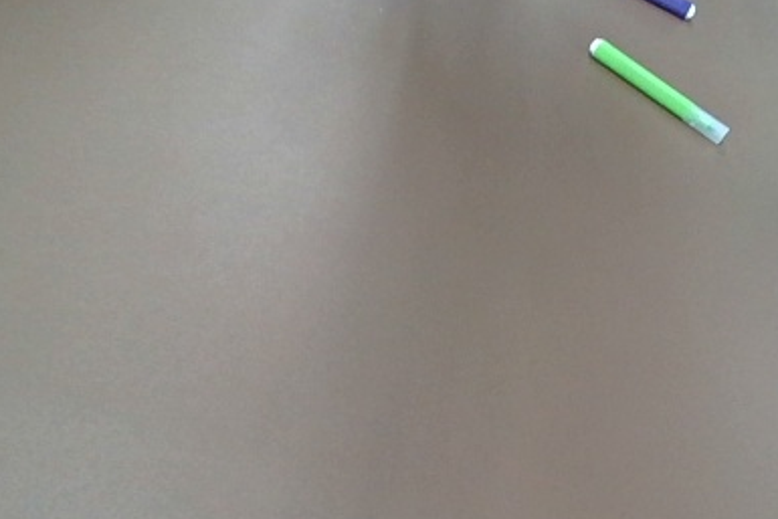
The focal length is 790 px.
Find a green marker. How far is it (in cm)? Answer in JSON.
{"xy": [641, 77], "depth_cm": 58.1}
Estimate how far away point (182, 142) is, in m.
0.412
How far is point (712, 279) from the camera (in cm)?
48.7
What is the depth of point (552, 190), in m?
0.488
